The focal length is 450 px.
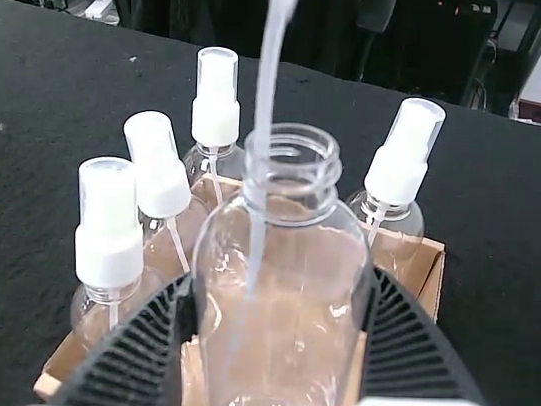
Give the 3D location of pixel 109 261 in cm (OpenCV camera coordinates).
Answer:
(-5.0, 1.8, 14.1)

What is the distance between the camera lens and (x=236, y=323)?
4.58 inches

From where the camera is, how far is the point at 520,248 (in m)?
0.304

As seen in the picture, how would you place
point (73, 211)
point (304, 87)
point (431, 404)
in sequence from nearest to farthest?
point (431, 404) < point (73, 211) < point (304, 87)

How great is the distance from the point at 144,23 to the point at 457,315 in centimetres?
68.7

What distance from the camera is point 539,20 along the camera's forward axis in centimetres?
137.5

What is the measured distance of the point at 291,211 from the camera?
0.105 m

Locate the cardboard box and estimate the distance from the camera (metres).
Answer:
(433, 262), 0.242 metres

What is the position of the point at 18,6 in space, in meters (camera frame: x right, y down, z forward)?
(-0.276, -0.216, 0.499)

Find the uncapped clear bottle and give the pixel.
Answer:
(282, 266)

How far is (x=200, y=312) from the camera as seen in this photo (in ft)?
0.393

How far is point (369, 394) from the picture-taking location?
86 mm

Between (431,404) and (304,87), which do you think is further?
(304,87)

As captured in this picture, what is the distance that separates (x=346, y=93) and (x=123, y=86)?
0.200 m

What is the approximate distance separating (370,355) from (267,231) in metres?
0.035

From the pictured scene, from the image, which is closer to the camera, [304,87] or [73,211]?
[73,211]

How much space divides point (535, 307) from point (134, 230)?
0.806 ft

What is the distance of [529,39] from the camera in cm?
141.4

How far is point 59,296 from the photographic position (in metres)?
0.267
